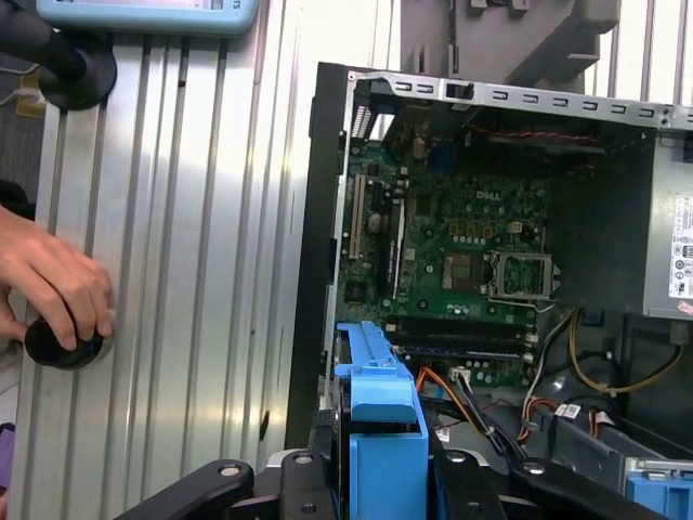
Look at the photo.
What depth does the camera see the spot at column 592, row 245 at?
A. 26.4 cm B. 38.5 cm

B. 38.5 cm

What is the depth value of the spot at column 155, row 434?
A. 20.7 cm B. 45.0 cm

B. 45.0 cm

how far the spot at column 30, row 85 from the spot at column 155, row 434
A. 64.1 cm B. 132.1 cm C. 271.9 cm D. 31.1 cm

B. 132.1 cm

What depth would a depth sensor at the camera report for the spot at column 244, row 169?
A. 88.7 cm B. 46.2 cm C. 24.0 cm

B. 46.2 cm

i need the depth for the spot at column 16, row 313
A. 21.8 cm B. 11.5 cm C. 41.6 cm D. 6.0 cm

C. 41.6 cm

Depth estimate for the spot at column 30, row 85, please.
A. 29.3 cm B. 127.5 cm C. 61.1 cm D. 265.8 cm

B. 127.5 cm

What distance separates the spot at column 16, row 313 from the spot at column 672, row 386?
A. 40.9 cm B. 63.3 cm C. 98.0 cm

B. 63.3 cm

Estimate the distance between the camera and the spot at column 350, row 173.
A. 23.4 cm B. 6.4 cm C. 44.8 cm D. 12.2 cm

C. 44.8 cm

